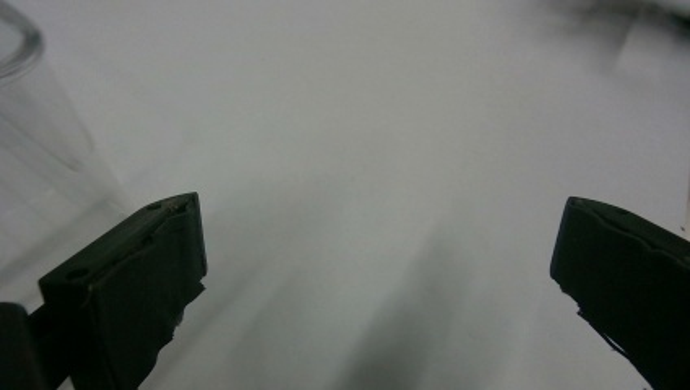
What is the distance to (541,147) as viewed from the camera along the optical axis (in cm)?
19.6

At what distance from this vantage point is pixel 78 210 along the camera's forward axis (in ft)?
0.422

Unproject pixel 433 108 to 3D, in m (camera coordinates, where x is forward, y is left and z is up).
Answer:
(0.197, -0.051, 0.048)

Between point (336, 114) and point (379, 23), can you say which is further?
point (379, 23)

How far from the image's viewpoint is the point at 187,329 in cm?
11.4

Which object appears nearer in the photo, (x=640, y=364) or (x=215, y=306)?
(x=640, y=364)

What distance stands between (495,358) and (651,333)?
6.9 centimetres

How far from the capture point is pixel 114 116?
0.507ft

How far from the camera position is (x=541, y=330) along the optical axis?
136 mm

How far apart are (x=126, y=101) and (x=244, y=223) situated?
8.4cm

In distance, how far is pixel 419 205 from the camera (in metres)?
0.158

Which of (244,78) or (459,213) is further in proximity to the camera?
(244,78)

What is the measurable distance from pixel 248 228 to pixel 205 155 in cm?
4.1

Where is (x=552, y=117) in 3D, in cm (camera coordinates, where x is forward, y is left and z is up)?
(21.3, -12.7, 4.7)

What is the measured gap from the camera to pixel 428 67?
0.218 metres

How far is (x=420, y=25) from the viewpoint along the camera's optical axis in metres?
0.245

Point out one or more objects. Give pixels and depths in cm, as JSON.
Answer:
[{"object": "box", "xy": [31, 122], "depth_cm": 14.5}]

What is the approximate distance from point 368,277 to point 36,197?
0.126m
